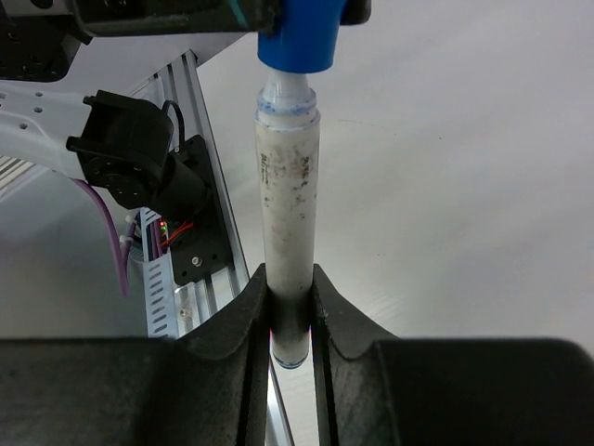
* **depth of pixel [367, 115]:** 38.5 centimeters
* **straight-line distance pixel [333, 170] to pixel [283, 334]:** 26.5 centimeters
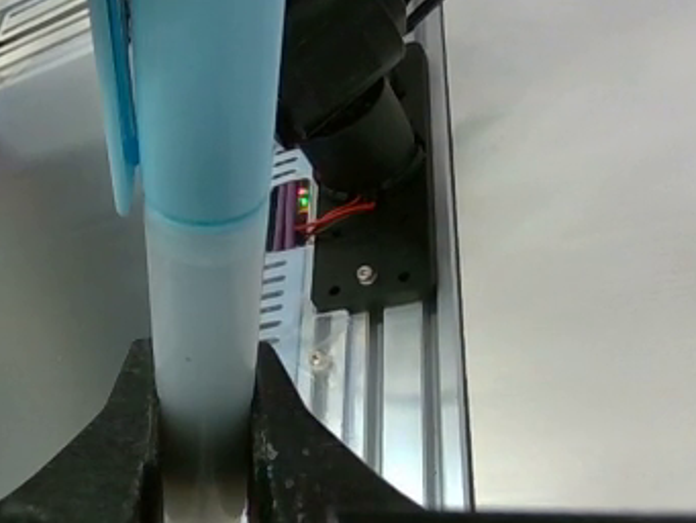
* **depth of pixel [682, 21]:** 47.4 centimeters
* **straight-line distance pixel [417, 80] to pixel [72, 513]:** 47.3 centimeters
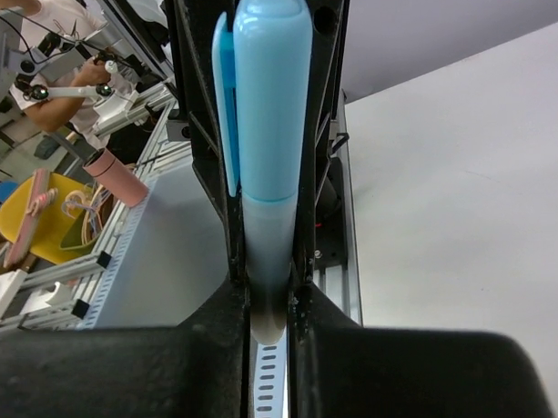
* **depth of pixel [61, 123]:** 135.7 centimeters
* **straight-line distance pixel [540, 223] to pixel [61, 123]:** 152.7 centimeters
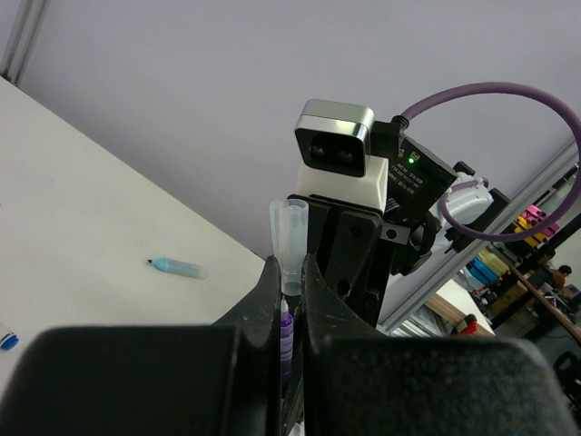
* **depth of pixel [132, 52]:** 71.9 centimeters
* **straight-line distance pixel [539, 178] to pixel [132, 52]:** 86.1 centimeters
